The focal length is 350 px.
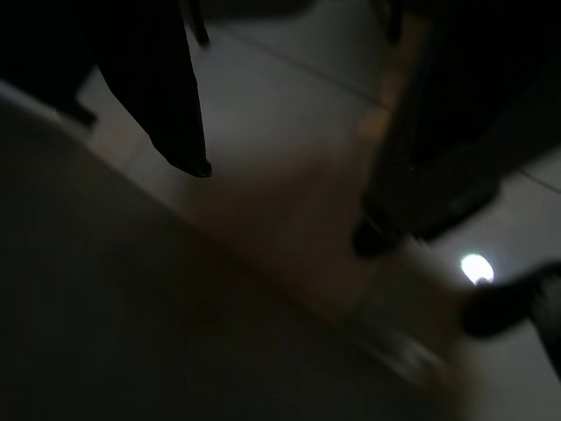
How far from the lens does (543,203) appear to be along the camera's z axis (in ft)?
1.91

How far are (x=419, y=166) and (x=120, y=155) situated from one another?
788 mm

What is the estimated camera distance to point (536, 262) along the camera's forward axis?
566mm

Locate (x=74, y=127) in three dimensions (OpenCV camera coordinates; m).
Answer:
(-0.472, -0.205, 0.791)

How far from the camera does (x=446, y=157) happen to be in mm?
98

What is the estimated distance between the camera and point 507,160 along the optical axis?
5.95 inches

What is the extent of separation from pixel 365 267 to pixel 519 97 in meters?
0.55

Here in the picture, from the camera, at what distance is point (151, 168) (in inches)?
29.95

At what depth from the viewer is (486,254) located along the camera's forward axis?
58.3 centimetres

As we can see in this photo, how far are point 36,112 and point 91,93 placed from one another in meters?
0.14

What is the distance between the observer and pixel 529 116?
10.8 centimetres

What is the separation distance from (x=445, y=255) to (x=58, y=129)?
81.9 cm

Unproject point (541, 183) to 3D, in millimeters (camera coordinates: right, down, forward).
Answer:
(449, -56, 589)

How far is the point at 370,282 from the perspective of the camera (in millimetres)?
607

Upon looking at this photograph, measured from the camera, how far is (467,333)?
567mm

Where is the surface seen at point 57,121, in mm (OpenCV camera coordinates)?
(-493, -211, 761)

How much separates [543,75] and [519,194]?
1.999ft
